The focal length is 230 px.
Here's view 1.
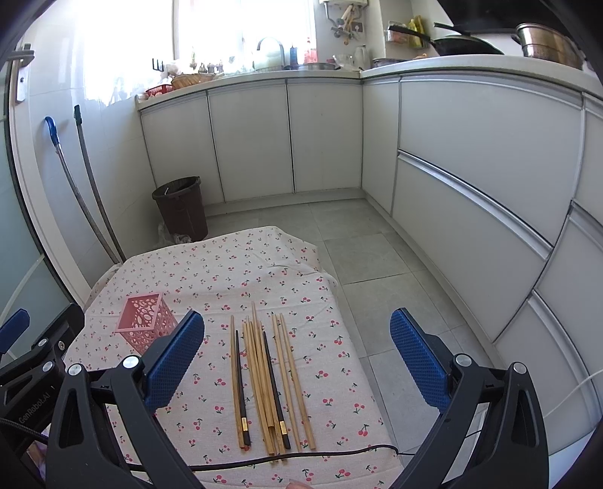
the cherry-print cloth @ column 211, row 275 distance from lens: 49.0 centimetres
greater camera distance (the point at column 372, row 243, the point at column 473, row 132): the point at column 372, row 243
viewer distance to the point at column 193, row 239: 107.0 centimetres
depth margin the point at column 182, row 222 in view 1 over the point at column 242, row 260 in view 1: 48.1 centimetres
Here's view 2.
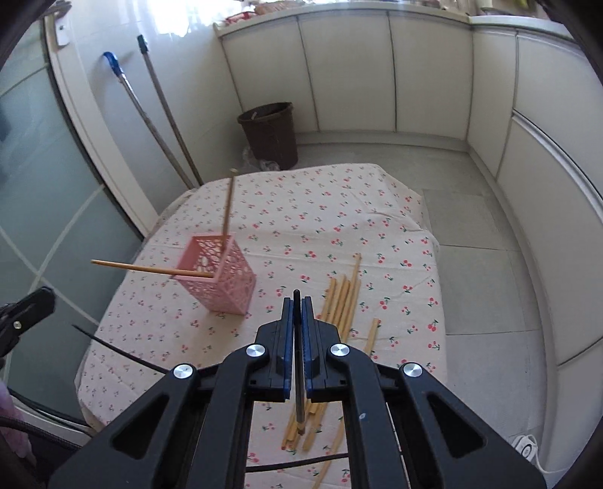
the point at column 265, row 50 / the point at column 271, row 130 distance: 45.8 centimetres
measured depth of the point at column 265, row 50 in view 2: 79.7 centimetres
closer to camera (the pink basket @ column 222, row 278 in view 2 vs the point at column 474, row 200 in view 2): the pink basket @ column 222, row 278 in view 2
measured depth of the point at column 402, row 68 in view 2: 72.6 centimetres
